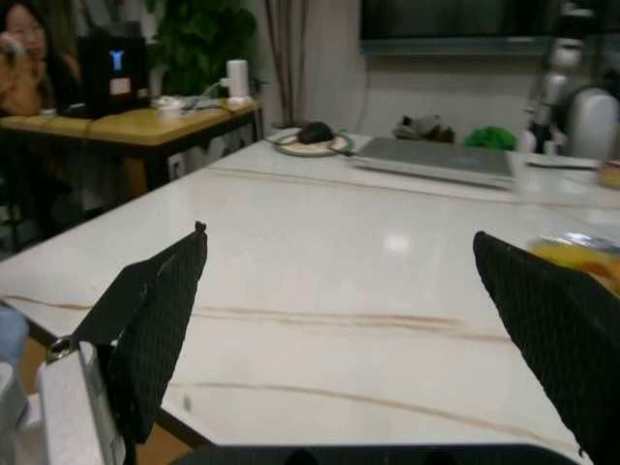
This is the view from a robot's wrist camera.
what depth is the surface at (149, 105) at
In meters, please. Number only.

1.687

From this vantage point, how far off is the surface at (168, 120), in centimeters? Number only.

132.4

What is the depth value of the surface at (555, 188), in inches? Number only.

22.2

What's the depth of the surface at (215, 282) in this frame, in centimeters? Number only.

36.8

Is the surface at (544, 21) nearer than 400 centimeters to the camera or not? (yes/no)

yes

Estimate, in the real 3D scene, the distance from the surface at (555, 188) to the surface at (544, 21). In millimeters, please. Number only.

1764

